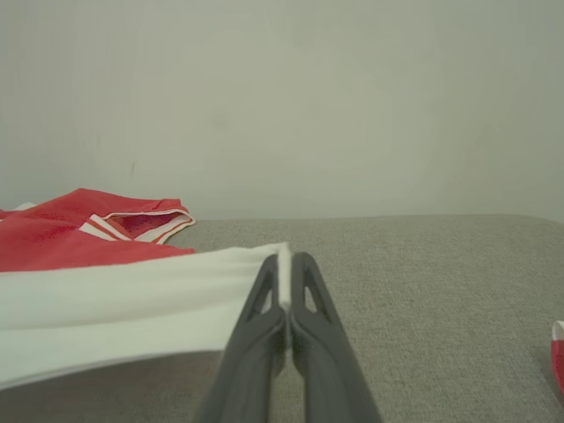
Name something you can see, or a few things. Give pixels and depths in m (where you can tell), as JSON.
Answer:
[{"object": "jersey", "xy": [41, 244]}, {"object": "pale wall", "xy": [347, 64], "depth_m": 0.447}]

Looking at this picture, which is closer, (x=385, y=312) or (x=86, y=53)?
(x=385, y=312)

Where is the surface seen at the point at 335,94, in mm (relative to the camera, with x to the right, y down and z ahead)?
(64, -137, 460)

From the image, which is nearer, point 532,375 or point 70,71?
point 532,375

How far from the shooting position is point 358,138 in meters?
0.48

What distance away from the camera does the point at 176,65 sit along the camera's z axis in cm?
45.5

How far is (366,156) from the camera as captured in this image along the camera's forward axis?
1.600 ft

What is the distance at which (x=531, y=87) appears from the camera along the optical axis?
17.48 inches

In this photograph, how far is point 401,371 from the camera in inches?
6.92

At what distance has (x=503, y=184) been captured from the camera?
1.618 ft

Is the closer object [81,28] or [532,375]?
[532,375]

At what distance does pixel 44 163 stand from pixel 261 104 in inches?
11.39

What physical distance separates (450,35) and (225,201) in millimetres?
332

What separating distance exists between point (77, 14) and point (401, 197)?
0.43 m

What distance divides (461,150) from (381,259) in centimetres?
28.1

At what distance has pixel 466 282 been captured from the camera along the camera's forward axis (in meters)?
0.25

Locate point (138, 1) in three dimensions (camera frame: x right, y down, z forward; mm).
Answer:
(-151, -221, 430)

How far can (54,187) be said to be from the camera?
0.52 m
